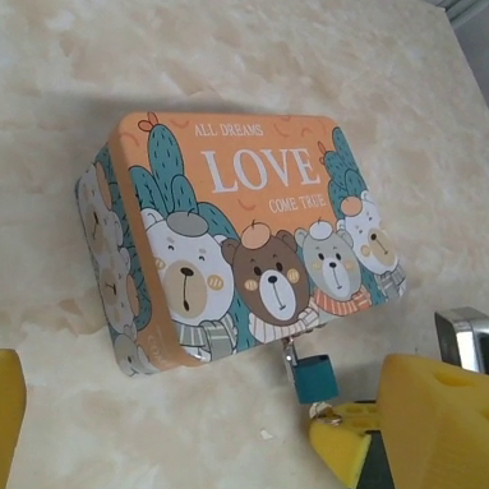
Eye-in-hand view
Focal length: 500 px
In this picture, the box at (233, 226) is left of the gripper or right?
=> right
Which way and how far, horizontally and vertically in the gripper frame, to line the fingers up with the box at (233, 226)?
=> right 1.6 centimeters, down 5.7 centimeters
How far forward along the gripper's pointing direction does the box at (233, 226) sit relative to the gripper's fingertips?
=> 15.8 centimeters
